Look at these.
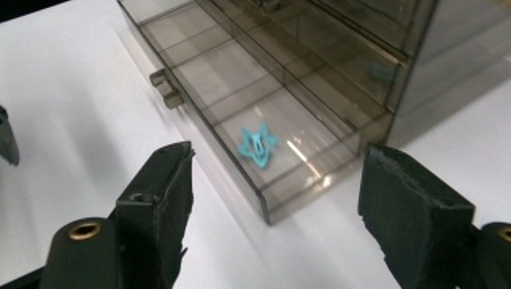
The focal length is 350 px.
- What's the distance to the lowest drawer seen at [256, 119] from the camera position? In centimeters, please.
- 23 centimeters
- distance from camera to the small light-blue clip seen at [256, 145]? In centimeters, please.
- 21 centimeters
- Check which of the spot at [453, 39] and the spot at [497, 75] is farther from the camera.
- The spot at [497, 75]
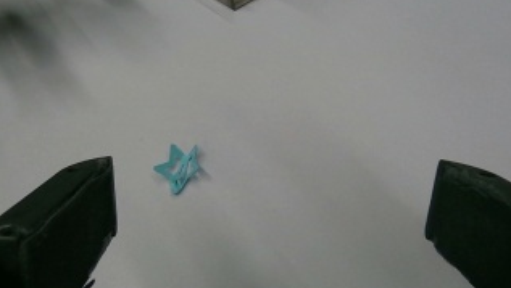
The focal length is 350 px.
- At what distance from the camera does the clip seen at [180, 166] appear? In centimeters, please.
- 19 centimeters
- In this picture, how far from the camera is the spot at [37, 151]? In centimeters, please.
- 21 centimeters
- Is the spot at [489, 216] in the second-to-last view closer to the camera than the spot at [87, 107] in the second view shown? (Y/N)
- Y
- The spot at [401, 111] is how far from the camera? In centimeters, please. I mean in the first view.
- 17 centimeters
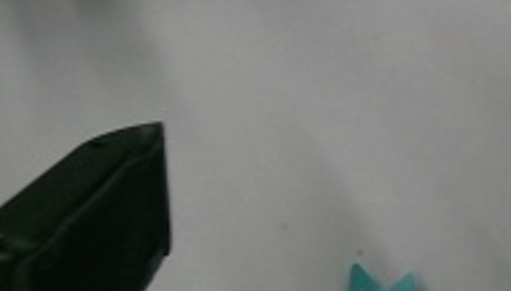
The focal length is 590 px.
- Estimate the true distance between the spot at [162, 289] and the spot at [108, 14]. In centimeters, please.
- 11 centimeters
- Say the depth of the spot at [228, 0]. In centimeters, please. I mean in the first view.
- 29 centimeters
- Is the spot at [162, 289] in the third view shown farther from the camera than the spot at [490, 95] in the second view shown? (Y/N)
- N
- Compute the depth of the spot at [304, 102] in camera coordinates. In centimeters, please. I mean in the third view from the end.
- 23 centimeters
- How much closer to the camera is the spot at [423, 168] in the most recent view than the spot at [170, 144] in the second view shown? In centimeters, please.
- 5 centimeters
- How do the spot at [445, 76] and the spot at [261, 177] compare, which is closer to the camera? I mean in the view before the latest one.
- The spot at [261, 177]
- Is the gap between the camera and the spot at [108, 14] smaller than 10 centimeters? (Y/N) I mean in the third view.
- N
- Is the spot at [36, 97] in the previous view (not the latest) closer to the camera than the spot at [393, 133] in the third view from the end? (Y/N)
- N
